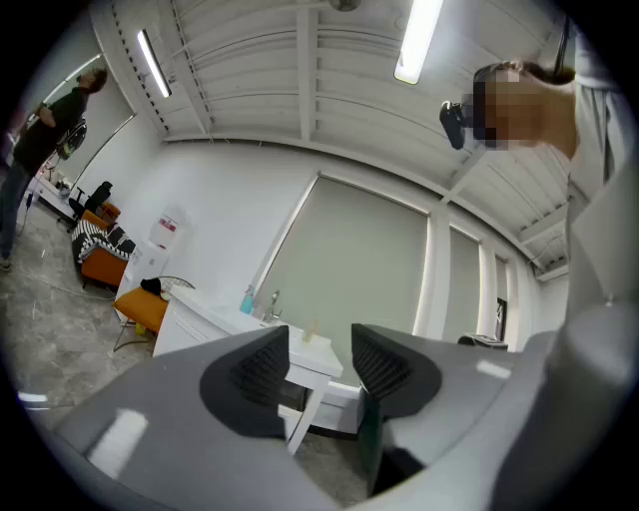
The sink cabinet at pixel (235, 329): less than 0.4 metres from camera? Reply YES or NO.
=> NO
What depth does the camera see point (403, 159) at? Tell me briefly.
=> Point (403, 159) has a depth from the camera of 1.50 metres.
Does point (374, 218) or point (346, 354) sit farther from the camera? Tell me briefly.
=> Seen from the camera, of point (374, 218) and point (346, 354) the further one is point (374, 218).
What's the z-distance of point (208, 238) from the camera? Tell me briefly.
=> Measured from the camera, point (208, 238) is 1.30 metres away.
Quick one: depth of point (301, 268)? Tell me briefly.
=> The camera sees point (301, 268) at a depth of 1.43 metres.
